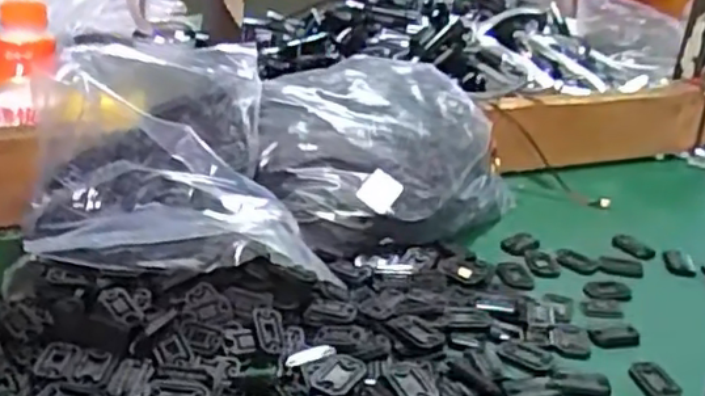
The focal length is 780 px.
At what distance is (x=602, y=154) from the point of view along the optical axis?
0.984 metres

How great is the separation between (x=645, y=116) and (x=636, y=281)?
1.095 feet

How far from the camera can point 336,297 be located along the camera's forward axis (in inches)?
24.48

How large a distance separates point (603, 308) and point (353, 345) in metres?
0.248

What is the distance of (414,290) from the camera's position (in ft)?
2.238

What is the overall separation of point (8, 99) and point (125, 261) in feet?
0.794

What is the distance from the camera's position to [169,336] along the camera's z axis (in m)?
0.559

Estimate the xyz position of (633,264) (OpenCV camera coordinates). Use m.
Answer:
(0.272, 0.064, 0.768)

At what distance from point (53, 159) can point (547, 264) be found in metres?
0.469

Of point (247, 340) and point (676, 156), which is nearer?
point (247, 340)

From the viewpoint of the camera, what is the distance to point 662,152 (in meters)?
1.039

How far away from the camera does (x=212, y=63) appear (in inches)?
28.21

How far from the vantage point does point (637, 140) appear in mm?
1006

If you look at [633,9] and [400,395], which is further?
[633,9]

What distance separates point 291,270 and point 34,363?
0.661 feet

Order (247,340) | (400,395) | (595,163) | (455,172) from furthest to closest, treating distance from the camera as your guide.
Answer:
(595,163)
(455,172)
(247,340)
(400,395)

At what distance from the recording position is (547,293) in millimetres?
704

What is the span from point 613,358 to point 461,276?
5.91 inches

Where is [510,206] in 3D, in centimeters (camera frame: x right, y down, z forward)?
(17.4, 0.9, 87.2)

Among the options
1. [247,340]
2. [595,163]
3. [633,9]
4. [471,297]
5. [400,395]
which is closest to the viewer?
[400,395]

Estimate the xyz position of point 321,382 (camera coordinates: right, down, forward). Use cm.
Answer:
(-2.1, 12.4, 52.6)

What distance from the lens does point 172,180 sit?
0.643 meters
